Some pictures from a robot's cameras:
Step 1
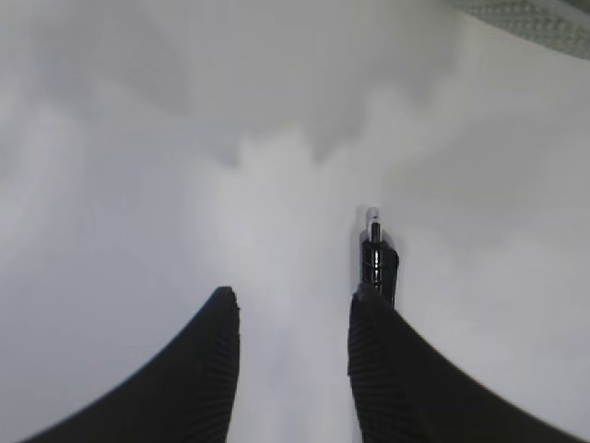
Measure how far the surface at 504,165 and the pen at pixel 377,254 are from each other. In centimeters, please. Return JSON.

{"answer_cm": 6.7}

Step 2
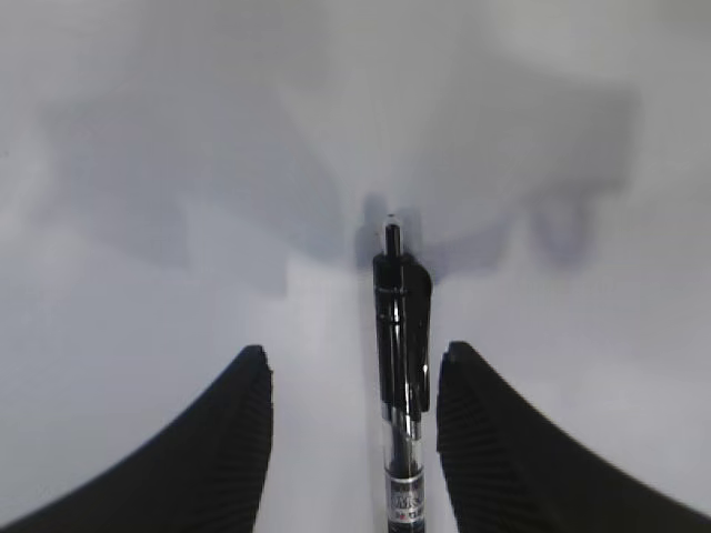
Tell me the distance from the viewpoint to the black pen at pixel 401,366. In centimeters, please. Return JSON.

{"answer_cm": 15.2}

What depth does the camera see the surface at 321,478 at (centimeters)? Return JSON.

{"answer_cm": 17.1}

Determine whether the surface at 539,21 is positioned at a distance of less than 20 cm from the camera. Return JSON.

{"answer": true}

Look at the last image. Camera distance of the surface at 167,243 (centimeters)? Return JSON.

{"answer_cm": 15.0}

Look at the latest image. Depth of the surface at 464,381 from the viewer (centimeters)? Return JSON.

{"answer_cm": 9.7}

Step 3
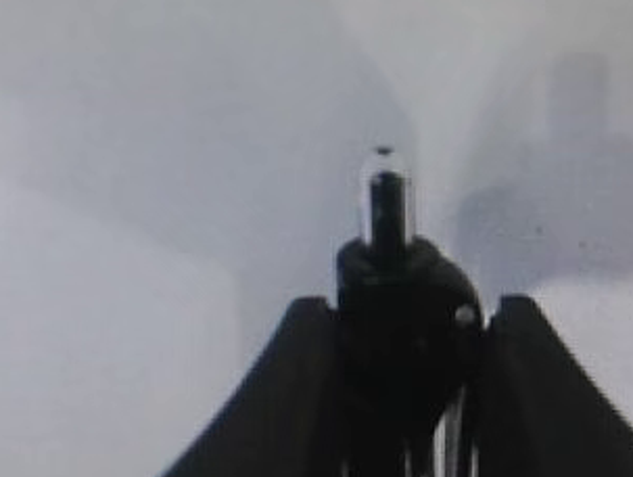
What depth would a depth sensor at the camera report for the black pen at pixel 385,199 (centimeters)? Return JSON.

{"answer_cm": 11.6}

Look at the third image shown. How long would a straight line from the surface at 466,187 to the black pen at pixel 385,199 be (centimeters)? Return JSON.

{"answer_cm": 2.3}

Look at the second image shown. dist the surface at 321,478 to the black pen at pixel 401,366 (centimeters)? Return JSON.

{"answer_cm": 4.9}

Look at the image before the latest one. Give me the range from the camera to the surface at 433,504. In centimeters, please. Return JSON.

{"answer_cm": 17.5}

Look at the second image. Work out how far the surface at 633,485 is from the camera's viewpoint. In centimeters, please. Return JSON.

{"answer_cm": 6.9}

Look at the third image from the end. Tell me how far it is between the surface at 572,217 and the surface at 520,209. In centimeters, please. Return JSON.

{"answer_cm": 2.6}

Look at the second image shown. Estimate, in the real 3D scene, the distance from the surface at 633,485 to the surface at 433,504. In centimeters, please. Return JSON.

{"answer_cm": 11.9}

